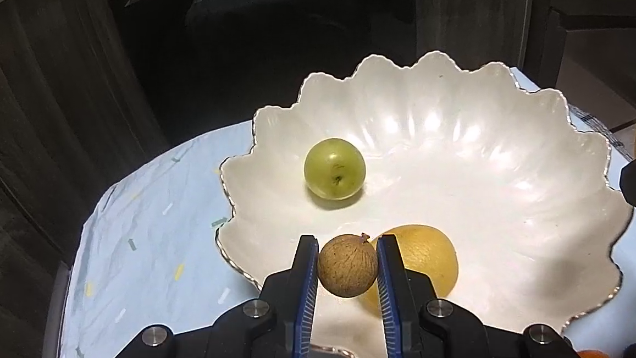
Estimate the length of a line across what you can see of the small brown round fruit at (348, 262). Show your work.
Physical size ~ 2.2 cm
Opposite edges: (348, 234), (348, 298)
Apparent size = 298 - 234 = 64 px
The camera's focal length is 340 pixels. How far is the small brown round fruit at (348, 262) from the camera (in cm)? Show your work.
Depth = focal length * physical size / apparent size = 340 * 2.2 / 64 = 11.7 cm
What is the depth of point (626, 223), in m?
0.156
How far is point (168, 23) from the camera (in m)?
0.539
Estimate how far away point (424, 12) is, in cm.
66.8
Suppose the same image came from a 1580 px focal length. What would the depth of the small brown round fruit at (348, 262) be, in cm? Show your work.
Depth = focal length * physical size / apparent size = 1580 * 2.2 / 64 = 54.3 cm
